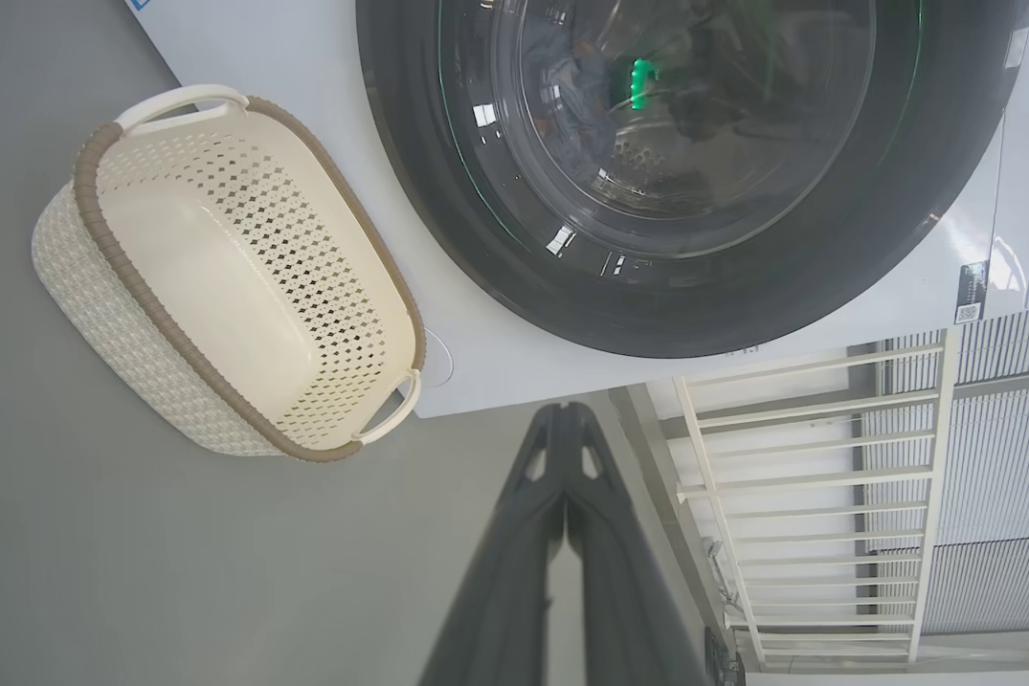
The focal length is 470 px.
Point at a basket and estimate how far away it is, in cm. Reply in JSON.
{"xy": [222, 278], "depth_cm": 45.7}
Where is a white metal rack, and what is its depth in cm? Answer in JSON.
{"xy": [807, 484], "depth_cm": 176.7}
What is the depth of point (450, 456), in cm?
72.6
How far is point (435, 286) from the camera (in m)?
0.502
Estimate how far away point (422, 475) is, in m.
0.659
